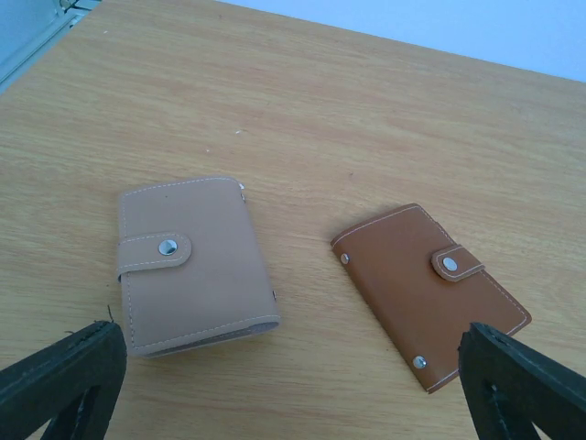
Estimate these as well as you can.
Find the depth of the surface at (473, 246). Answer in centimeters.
About 26.7 centimeters.
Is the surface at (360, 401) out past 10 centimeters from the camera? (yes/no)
Yes.
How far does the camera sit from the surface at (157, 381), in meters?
Close to 0.175 meters.
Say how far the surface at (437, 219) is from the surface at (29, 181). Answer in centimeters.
Roughly 29.1 centimeters in a straight line.
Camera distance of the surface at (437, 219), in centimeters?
27.8 centimeters or so.
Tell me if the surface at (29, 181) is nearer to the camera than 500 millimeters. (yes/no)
Yes.
